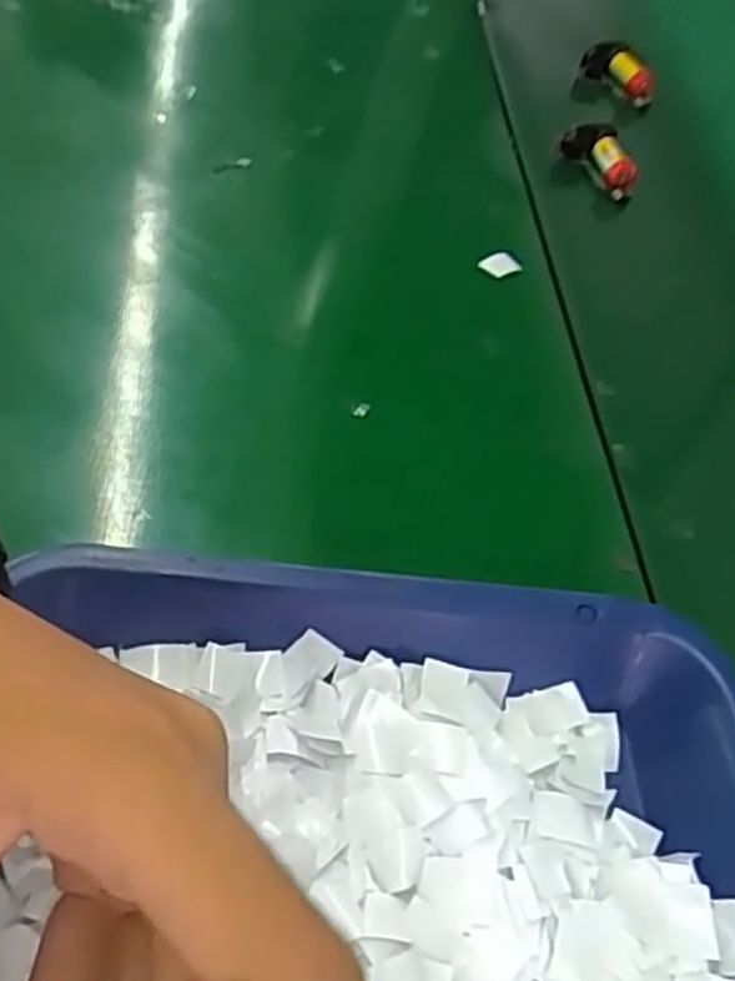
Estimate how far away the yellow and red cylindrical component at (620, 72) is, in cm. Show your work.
Opposite edges: (582, 55), (653, 93)
True span ≈ 5.3 cm
Span in the image = √((653 − 582)² + (93 − 55)²) = 81 px
Focal length ≈ 900 px
Depth = focal length × true span ÷ span in the image = 900 × 5.3 ÷ 81 = 58.9 cm
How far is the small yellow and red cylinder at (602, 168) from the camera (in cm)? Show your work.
Opposite edges: (565, 131), (632, 192)
True span ≈ 5.2 cm
Span in the image = √((632 − 565)² + (192 − 131)²) = 91 px
Depth = focal length × true span ÷ span in the image = 900 × 5.2 ÷ 91 = 51.4 cm
